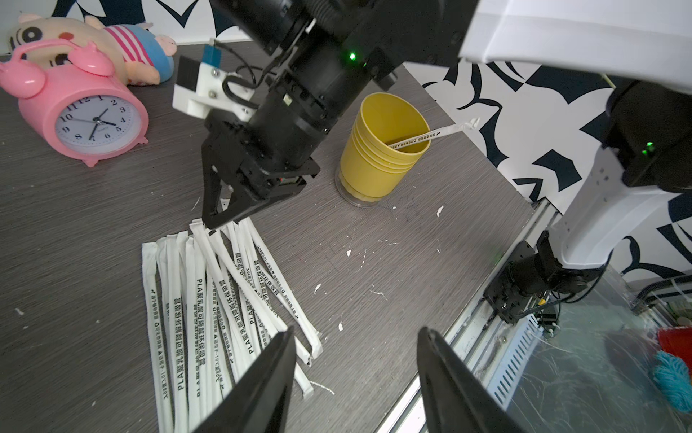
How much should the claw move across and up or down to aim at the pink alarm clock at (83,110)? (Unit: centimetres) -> 32.0 centimeters to the left / 5.5 centimeters up
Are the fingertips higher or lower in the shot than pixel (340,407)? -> higher
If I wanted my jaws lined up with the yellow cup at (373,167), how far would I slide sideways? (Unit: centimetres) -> 3.1 centimeters to the right
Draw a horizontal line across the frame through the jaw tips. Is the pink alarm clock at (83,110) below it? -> no
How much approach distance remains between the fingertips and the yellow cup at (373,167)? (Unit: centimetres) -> 28.4 centimeters
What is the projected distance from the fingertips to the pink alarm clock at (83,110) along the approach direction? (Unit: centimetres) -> 24.2 centimeters
